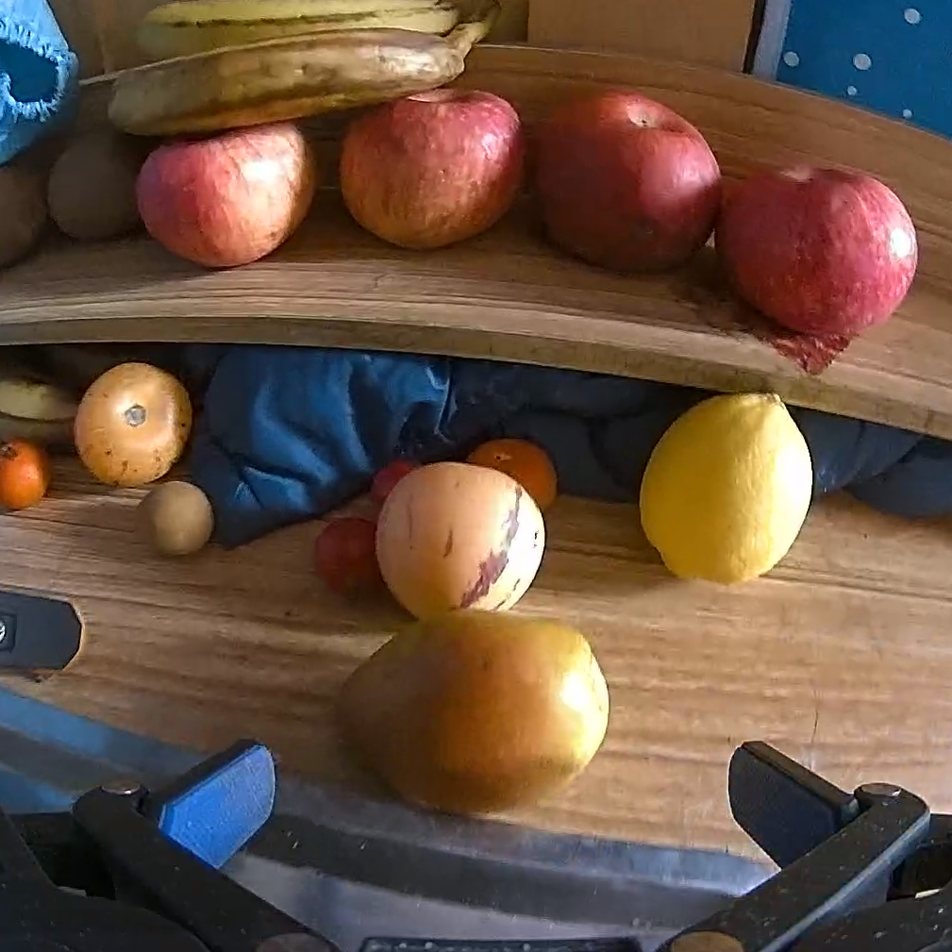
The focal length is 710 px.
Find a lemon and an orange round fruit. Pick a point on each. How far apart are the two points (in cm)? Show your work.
Lemon: pixel (726, 492), depth: about 19.8 cm
Orange round fruit: pixel (18, 476), depth: about 22.9 cm
Gap in the image plane: about 25.6 cm
Depth gap = 22.9 - 19.8 = 3.1 cm
Total distance = sqrt(gap in the image plane^2 + depth gap^2) = sqrt(25.6^2 + 3.1^2) = 25.8 cm
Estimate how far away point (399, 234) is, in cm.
21.9
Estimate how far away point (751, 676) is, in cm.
21.3
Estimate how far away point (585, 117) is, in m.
0.20
